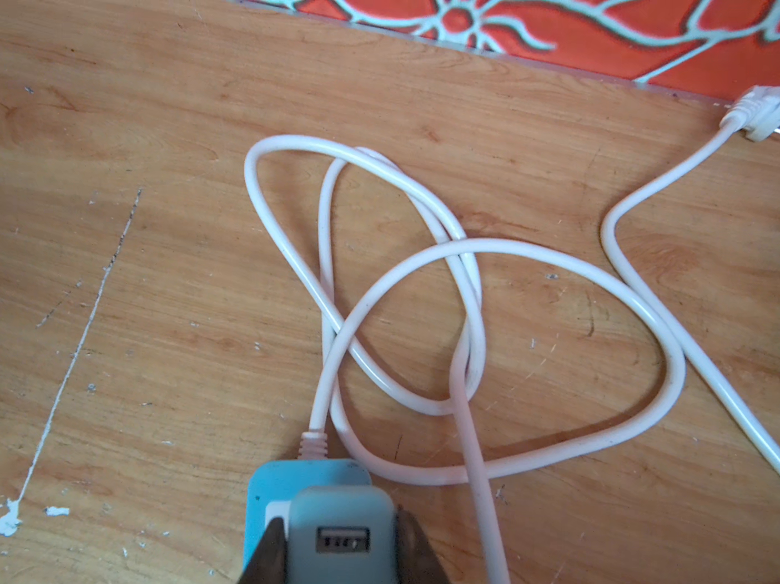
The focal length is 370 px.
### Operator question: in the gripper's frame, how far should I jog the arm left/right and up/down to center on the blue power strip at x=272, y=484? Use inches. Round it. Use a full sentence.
Aligning the claw with the blue power strip at x=272, y=484 in the gripper's frame takes 1 in to the left and 1 in down.

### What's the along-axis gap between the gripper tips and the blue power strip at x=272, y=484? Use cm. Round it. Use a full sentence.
Only counting the approach direction, the blue power strip at x=272, y=484 is forward of the fingertip plane by 4 cm.

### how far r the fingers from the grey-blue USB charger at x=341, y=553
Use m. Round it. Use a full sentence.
Measured from the fingertips, the grey-blue USB charger at x=341, y=553 is 0.01 m away.

